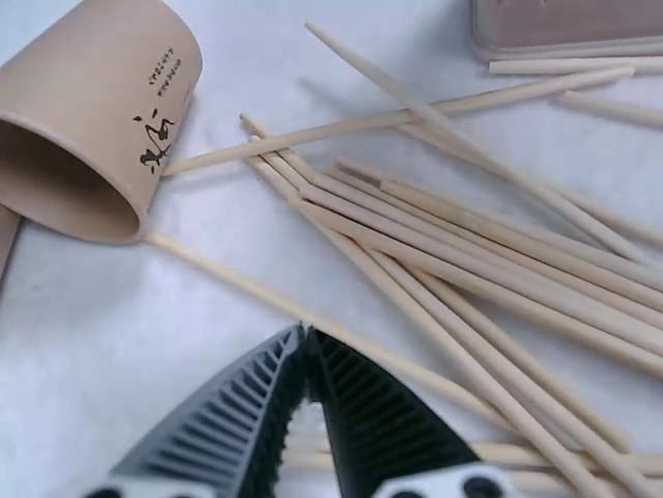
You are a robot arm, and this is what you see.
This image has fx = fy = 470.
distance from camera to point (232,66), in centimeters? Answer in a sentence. Relative to the camera, point (232,66) sits at a depth of 23.2 centimeters.
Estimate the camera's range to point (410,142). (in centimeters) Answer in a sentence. The picture puts point (410,142) at a depth of 19.2 centimeters.
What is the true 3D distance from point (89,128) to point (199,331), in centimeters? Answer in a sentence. The distance from point (89,128) to point (199,331) is 8.0 centimeters.
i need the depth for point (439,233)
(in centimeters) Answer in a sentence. The distance from the camera to point (439,233) is 16.9 centimeters.
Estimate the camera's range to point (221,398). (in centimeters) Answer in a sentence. Seen from the camera, point (221,398) lies at a depth of 9.8 centimeters.
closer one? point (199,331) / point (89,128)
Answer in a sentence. Looking at point (199,331) and point (89,128), the camera sits closer to point (89,128).
